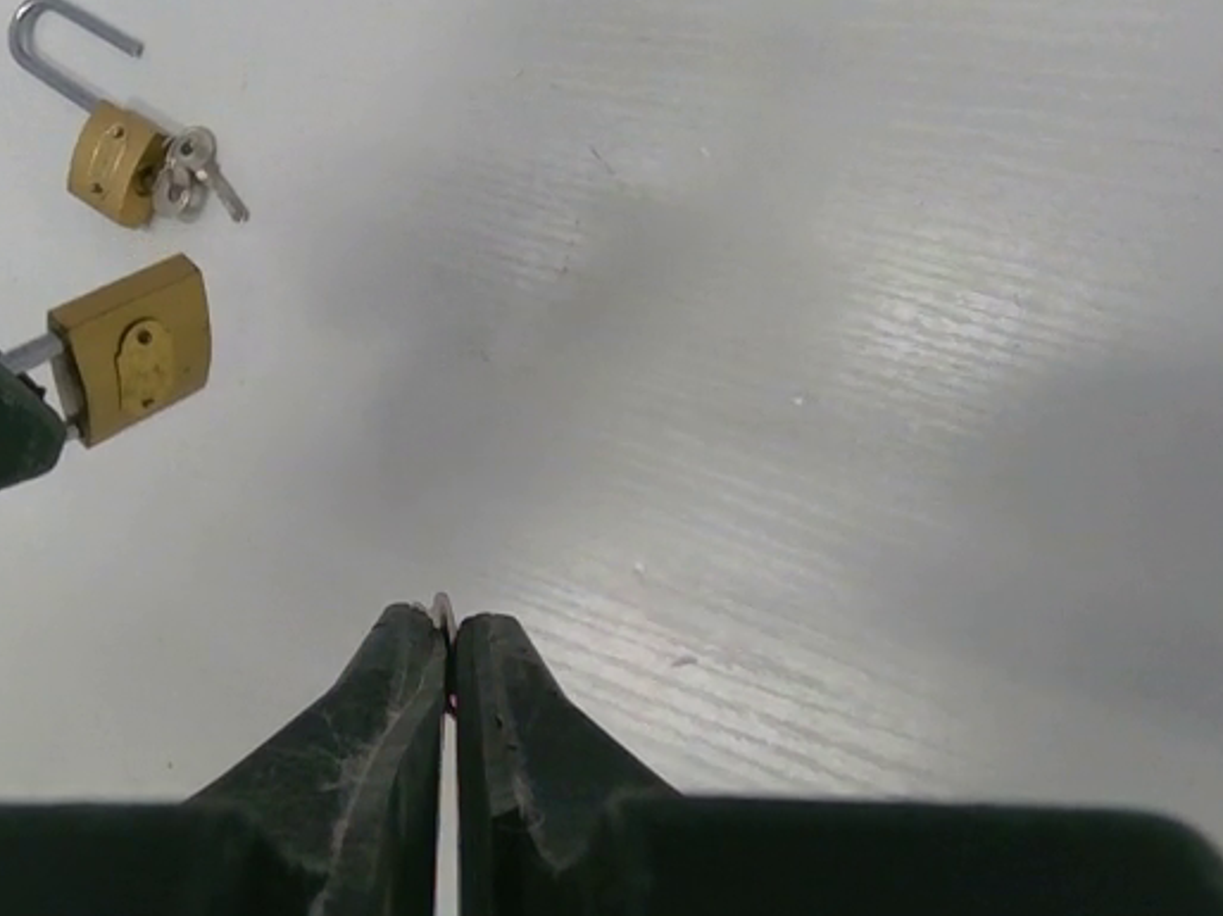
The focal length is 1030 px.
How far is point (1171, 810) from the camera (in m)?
0.197
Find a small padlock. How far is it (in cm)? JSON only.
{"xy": [122, 143], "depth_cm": 29.7}
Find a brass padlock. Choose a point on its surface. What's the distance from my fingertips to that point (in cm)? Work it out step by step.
Where the fingertips would meet: at (451, 635), depth ≈ 14.9 cm
Brass padlock: at (129, 334), depth ≈ 20.2 cm
Forward = object depth − fingertip depth = 20.2 − 14.9 = 5.3 cm
Right of the fingertips ≈ -6.4 cm
Down from the fingertips ≈ -5.3 cm
Straight-line distance = √(forward² + right² + down²) = √(5.3² + (-6.4)² + (-5.3)²) = 9.9 cm
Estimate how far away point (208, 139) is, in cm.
29.6
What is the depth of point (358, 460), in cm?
28.1
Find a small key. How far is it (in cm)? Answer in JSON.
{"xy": [191, 179], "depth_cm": 29.6}
